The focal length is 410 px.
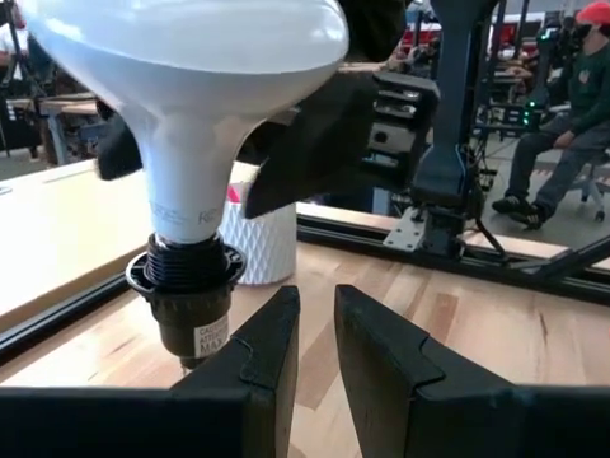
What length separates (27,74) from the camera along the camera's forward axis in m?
3.114

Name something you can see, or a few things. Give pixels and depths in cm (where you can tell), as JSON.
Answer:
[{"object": "socket", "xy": [186, 283], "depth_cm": 18.8}, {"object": "seated person", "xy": [586, 94]}]

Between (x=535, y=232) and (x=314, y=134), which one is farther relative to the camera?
(x=535, y=232)

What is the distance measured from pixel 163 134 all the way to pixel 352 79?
0.283ft

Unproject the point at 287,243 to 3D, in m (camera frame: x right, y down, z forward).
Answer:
(-0.025, 0.020, 0.569)

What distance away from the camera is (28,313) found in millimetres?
559

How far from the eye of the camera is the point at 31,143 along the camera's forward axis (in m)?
3.296

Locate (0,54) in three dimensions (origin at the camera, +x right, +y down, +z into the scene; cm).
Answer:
(-239.1, -137.4, 308.4)

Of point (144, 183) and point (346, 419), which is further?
point (144, 183)

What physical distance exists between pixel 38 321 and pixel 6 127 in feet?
11.715

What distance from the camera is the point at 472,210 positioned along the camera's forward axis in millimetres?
582

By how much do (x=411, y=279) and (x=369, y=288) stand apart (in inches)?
2.67

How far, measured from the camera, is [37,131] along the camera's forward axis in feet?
10.245

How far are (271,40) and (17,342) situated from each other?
464mm

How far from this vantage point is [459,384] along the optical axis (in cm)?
5.9

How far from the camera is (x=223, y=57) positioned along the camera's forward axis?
12.5 centimetres

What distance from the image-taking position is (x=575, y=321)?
0.502 meters

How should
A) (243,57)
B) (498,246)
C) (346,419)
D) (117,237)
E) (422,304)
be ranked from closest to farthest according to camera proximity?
(243,57)
(346,419)
(422,304)
(498,246)
(117,237)
